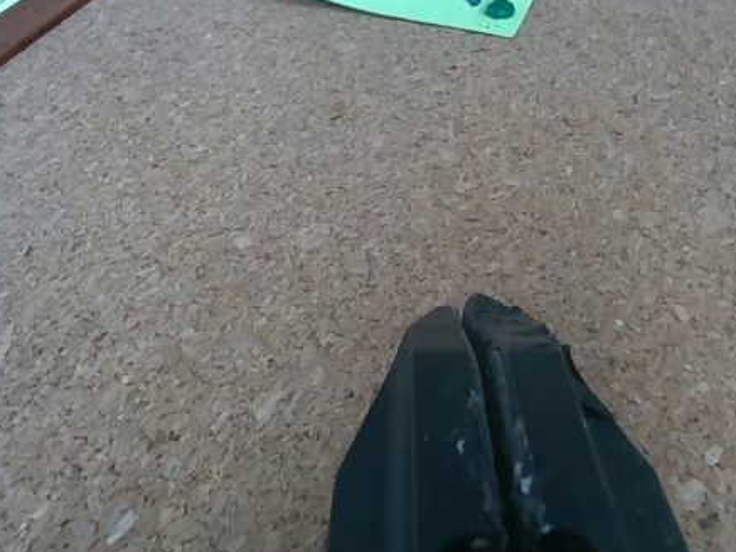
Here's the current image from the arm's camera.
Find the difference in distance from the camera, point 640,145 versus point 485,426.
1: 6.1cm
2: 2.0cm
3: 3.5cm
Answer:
1
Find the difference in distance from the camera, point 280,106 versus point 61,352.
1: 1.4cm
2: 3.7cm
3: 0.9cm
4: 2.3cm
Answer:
2
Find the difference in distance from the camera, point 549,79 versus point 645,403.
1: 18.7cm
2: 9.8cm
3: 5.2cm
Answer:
3
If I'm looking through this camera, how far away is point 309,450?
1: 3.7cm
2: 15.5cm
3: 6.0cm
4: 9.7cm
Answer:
4
